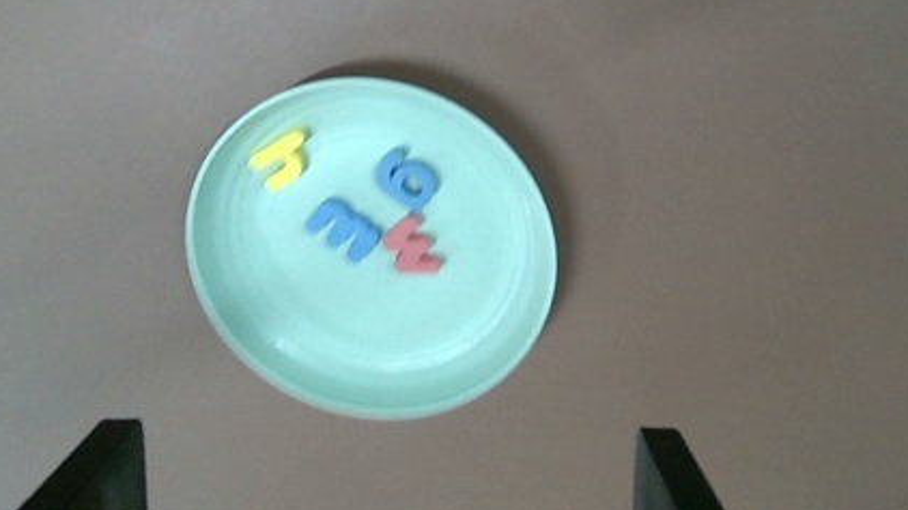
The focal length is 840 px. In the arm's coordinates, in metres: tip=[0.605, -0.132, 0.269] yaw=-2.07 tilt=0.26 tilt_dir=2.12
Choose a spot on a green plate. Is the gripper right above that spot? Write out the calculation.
Green plate: at (356, 336)
Spot straight below the gripper: (495, 104)
Offset right in the picture ~ -0.081 m
Offset up in the picture ~ -0.140 m
Picture right, in the arm's axes = (cos(yaw), sin(yaw)) = (cos(-2.07), sin(-2.07)) = (-0.479, -0.878)
Picture up, in the arm's axes = (-sin(yaw), cos(yaw)) = (0.878, -0.479)
Move = offset right * picture right + offset up * picture up = -0.081 * (-0.479, -0.878) + (-0.140) * (0.878, -0.479) = (-0.084, 0.138) m
Goal = tip + move = (0.605, -0.132) + (-0.084, 0.138) = (0.521, 0.006) m
Distance to move = sqrt((-0.084)**2 + 0.138**2) = 0.162 m
Lined up (within 0.02 m)? 0.162 >= 0.02, so no
